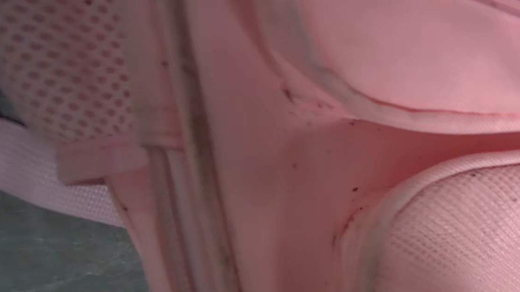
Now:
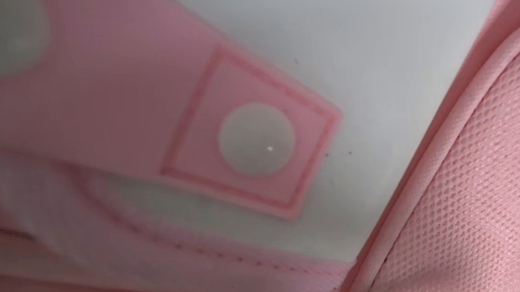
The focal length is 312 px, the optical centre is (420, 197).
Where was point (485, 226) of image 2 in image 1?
moved
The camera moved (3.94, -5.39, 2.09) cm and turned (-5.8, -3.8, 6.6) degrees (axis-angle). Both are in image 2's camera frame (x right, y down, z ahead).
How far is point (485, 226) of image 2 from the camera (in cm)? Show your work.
Same point in image 1: it moved, so can't triangulate
Depth by eye ≈ 9.7 cm
